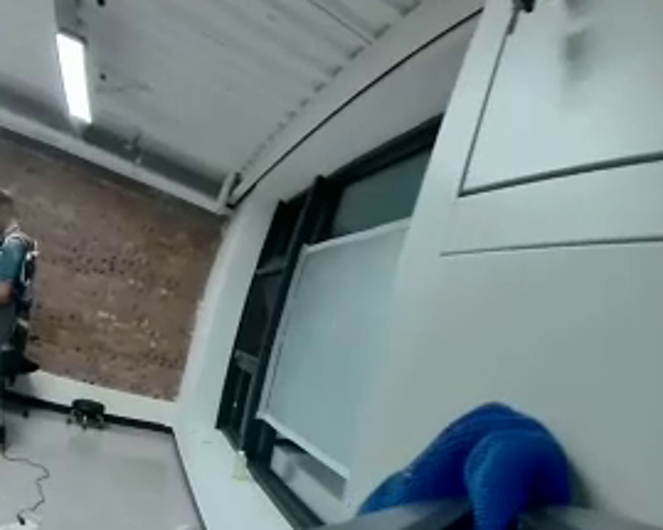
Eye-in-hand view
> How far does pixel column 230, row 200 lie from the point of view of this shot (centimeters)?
443.8 cm
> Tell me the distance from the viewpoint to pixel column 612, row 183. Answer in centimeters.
9.8 cm
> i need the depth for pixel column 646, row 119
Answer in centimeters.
9.4 cm
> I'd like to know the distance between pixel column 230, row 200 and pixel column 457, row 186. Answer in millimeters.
4478 mm
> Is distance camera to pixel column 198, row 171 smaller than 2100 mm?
no
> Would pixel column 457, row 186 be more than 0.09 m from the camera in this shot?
yes
